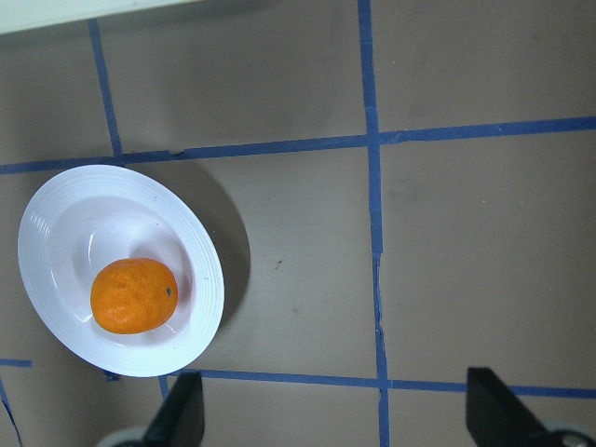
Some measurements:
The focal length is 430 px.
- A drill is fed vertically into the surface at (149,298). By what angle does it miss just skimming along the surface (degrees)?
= 33
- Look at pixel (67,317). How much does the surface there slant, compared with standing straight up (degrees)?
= 67
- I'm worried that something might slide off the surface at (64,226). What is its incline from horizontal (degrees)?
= 31
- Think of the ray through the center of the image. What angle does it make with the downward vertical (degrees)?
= 21
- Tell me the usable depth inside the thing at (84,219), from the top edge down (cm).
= 2.9
